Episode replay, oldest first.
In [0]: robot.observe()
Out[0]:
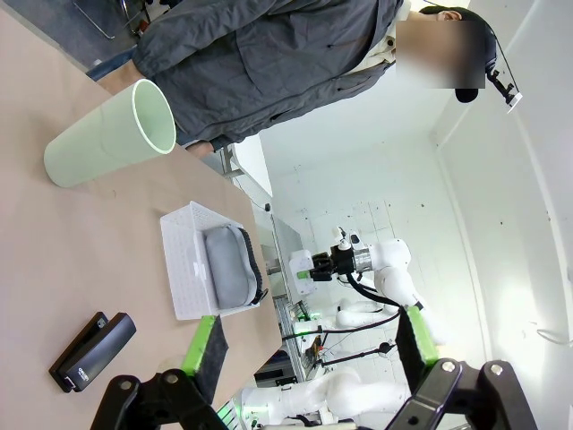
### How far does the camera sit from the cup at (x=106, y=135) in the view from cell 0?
about 0.29 m

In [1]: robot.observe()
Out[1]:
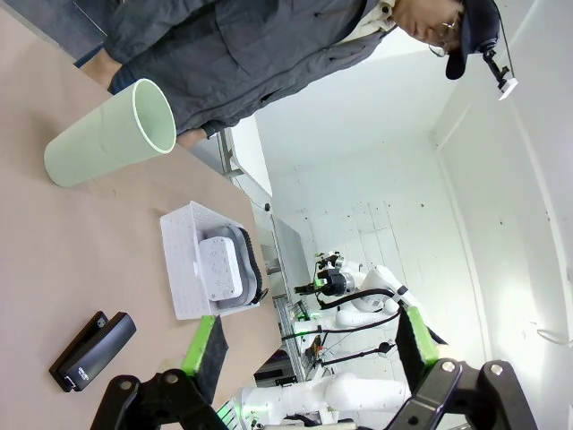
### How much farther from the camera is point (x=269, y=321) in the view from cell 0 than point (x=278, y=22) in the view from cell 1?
0.51 m

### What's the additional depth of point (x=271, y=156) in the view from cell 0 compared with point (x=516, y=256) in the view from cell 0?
about 1.54 m

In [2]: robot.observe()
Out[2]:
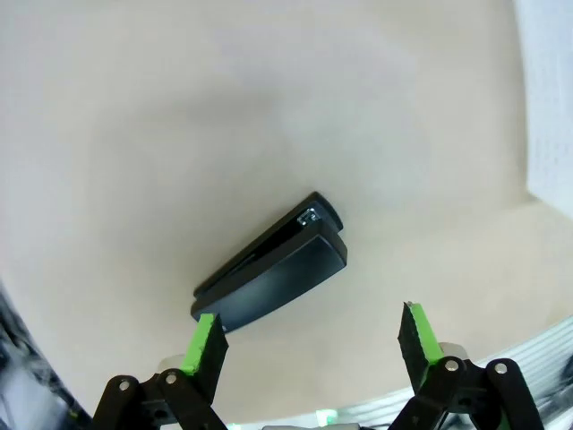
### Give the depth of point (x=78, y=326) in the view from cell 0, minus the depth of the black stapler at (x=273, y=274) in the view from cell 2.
0.13 m

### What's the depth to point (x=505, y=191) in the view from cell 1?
about 2.25 m

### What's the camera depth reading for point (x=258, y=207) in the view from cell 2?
about 0.22 m

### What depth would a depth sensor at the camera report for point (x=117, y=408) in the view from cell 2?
about 0.08 m

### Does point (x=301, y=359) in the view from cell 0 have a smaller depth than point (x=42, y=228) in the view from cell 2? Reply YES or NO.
NO

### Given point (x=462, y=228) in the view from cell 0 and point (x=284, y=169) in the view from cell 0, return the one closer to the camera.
point (x=462, y=228) in the view from cell 0

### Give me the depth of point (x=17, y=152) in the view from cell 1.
about 0.27 m

